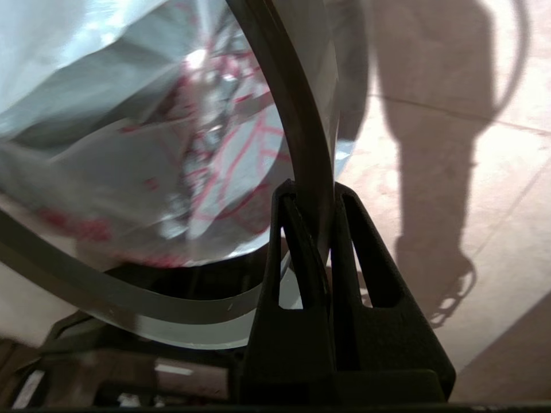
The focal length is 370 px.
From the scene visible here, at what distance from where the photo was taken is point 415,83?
1.422 ft

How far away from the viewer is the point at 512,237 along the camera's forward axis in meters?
0.576

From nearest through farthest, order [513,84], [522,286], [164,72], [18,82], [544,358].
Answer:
[18,82], [164,72], [513,84], [522,286], [544,358]

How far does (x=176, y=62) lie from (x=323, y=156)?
0.248m

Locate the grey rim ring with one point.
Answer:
(297,114)

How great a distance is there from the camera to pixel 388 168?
519 mm

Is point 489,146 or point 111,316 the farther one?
point 489,146

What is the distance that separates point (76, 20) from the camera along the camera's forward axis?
214 millimetres

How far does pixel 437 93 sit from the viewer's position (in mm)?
438

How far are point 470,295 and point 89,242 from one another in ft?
2.199

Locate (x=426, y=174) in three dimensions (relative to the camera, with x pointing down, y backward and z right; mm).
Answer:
(-45, -518, 215)

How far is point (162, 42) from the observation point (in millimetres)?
288

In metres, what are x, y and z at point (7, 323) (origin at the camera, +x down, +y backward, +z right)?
(0.293, -0.949, -0.671)

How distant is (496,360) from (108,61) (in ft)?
3.149

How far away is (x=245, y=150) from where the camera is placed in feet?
0.775

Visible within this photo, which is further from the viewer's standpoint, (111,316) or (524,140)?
(524,140)

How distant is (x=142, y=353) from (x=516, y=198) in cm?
54.6

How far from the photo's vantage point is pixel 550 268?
61.1cm
